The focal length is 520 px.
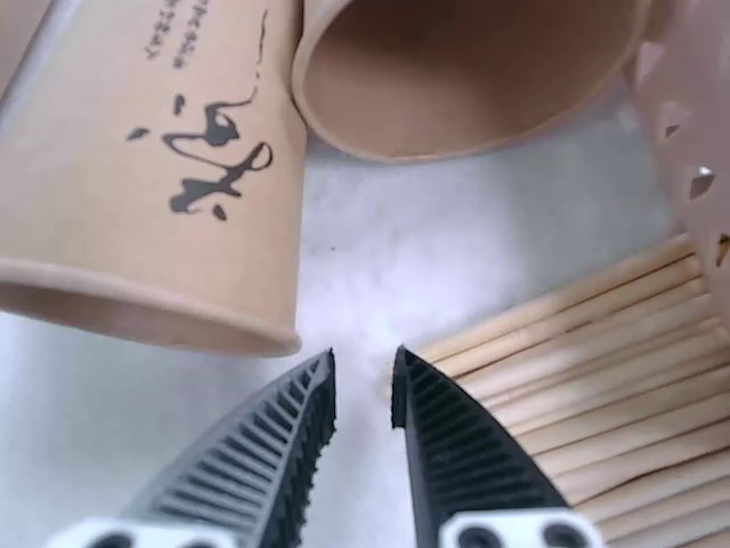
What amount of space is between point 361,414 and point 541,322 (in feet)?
0.168

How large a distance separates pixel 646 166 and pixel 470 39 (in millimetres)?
55

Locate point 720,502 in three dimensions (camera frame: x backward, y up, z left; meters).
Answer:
(-0.120, -0.055, -0.086)

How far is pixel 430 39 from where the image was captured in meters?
0.135

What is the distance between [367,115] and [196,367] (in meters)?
0.079

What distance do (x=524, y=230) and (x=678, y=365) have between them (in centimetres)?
4.8

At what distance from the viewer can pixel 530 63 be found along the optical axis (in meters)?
0.126

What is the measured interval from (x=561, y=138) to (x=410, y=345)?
67mm

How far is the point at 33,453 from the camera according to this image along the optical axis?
141mm

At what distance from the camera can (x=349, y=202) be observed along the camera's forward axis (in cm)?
13.9

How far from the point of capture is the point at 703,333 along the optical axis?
12.4 cm

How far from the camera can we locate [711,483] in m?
0.121

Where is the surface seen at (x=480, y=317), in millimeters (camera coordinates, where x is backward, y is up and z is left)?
(-134, -13, -33)

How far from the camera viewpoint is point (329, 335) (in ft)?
0.448

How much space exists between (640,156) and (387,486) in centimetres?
10.6

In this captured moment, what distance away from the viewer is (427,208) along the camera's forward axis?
137mm

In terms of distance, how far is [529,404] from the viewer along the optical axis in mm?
129

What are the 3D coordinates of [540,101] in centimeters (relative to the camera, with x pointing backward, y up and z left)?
(-12.6, 4.0, -4.5)
